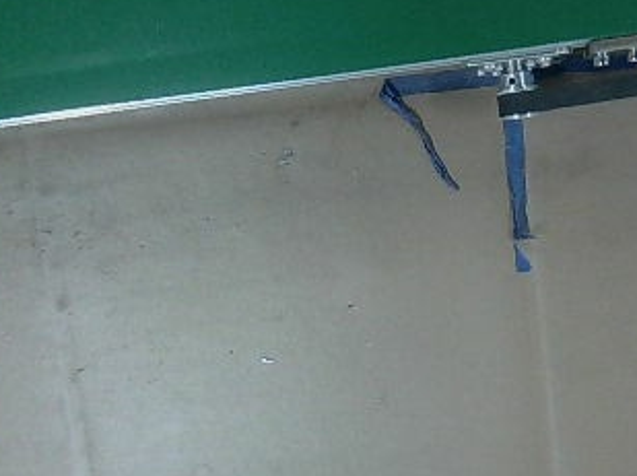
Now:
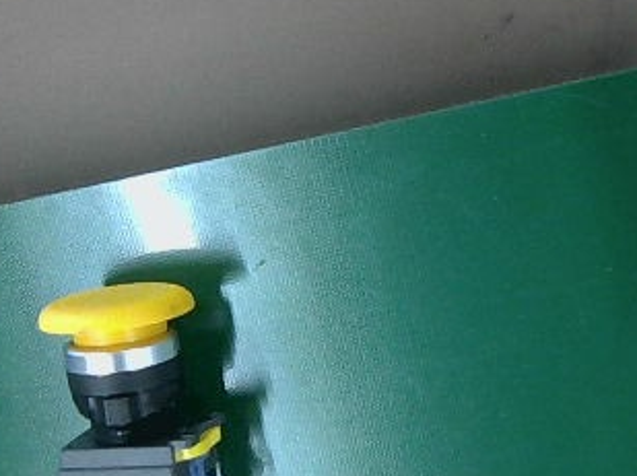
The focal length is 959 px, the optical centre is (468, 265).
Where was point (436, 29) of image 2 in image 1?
out of view
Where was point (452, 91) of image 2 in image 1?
out of view
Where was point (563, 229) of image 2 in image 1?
out of view
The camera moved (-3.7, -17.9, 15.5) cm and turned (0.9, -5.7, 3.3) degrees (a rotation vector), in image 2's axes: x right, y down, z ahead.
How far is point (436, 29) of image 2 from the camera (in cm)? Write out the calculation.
Same point in image 1: out of view, so can't triangulate
Estimated depth ~ 32.7 cm
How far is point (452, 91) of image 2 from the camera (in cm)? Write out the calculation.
Same point in image 1: out of view, so can't triangulate
Estimated depth ~ 32.9 cm
